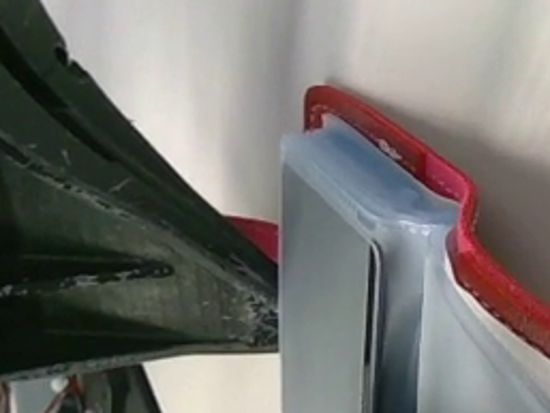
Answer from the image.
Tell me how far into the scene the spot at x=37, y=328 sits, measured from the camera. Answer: Roughly 20.8 cm.
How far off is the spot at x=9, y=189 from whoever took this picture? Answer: Roughly 18.8 cm.
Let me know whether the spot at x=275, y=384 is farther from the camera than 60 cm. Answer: No.
